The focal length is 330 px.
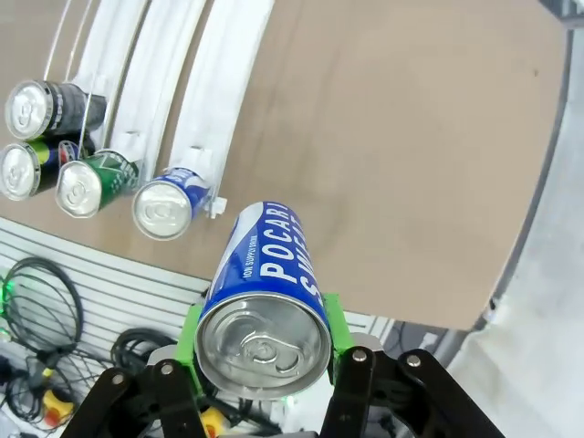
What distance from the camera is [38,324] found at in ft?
1.907

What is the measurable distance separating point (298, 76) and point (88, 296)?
575 millimetres

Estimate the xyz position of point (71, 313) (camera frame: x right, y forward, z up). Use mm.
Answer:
(-470, 580, -185)

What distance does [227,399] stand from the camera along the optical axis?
0.671 metres

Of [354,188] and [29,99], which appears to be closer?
[29,99]

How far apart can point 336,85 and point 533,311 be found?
159.5 cm

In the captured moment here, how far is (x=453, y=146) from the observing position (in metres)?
0.418

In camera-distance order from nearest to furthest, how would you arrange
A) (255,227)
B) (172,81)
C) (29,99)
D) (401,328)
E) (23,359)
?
(255,227), (29,99), (172,81), (23,359), (401,328)

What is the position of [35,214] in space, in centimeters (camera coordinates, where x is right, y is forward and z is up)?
(-37.5, 38.1, 1.7)

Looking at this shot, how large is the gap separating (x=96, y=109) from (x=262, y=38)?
212 millimetres

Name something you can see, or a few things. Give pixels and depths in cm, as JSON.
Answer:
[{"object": "can", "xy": [264, 274], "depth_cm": 12.0}]

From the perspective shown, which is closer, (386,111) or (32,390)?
(386,111)

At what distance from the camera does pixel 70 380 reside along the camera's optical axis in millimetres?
620

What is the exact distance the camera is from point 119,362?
60.1cm

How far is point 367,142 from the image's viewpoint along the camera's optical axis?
40.5 cm

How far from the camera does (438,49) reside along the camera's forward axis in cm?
37.4

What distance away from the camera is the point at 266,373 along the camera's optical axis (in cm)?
11.7

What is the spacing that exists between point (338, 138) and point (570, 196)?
5.212 feet
